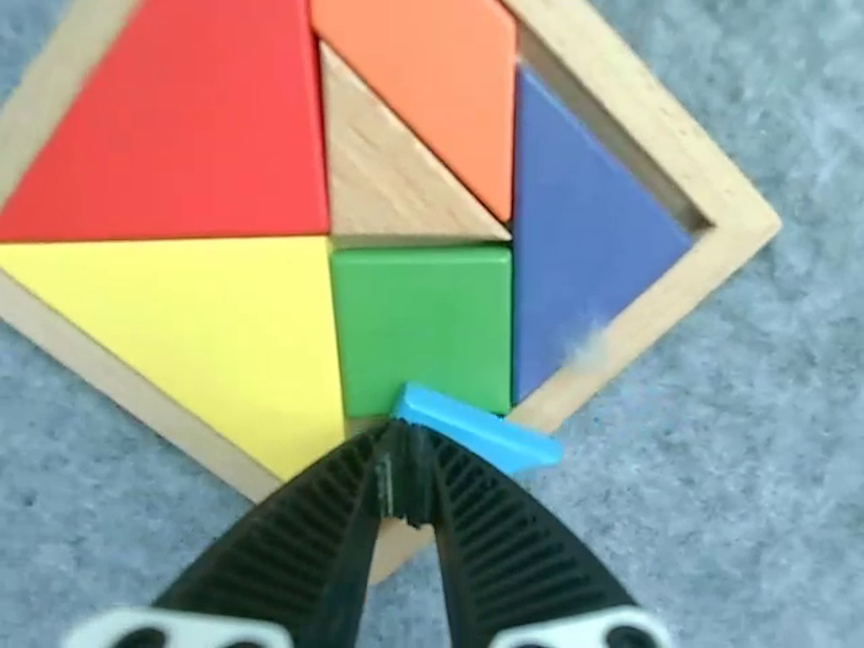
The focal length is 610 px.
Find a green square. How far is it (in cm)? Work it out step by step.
Position in the image: (421, 326)
Edges: (337, 334), (511, 329)
Apparent size = √((511 - 337)² + (334 - 329)²) = 174 px
True size ≈ 3.4 cm
Depth = focal length × true size / apparent size = 610 × 3.4 / 174 = 11.9 cm
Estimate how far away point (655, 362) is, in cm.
12.1
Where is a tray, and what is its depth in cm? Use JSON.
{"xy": [648, 114], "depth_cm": 10.0}
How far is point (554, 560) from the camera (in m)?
0.089
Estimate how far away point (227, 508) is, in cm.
13.7
